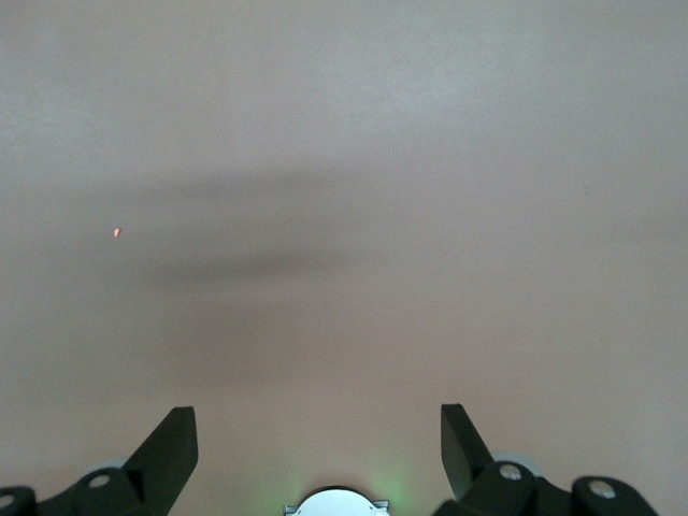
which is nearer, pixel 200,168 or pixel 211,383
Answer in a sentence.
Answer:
I'd say pixel 200,168.
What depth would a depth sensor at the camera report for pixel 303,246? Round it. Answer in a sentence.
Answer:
It's 23 inches away.
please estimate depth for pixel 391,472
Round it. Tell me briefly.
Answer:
About 28 inches.
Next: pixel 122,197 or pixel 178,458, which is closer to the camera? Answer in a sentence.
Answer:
The closer one is pixel 178,458.
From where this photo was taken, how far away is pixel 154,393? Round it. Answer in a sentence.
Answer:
It's about 26 inches away.
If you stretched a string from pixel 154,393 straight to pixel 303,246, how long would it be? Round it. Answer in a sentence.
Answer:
My estimate is 14 inches.
